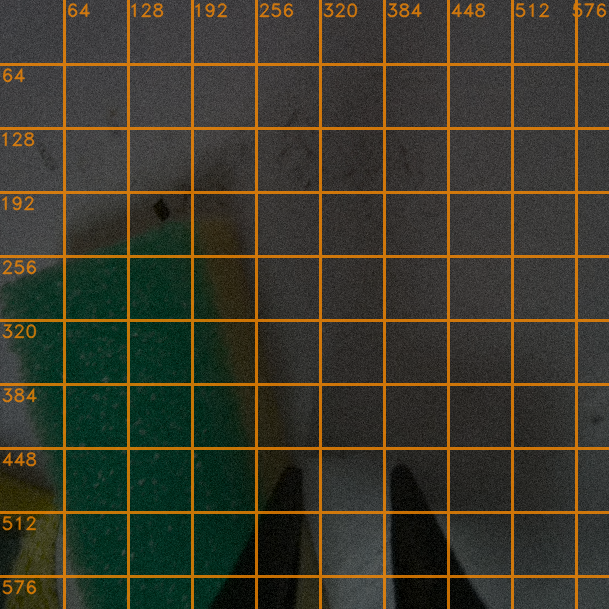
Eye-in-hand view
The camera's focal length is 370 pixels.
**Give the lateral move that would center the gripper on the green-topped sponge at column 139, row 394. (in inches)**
2.1 inches to the left, roughly.

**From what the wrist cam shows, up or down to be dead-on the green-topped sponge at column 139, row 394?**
Go up to aim at the green-topped sponge at column 139, row 394.

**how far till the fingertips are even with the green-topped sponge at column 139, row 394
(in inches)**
0.4 inches along the approach axis.

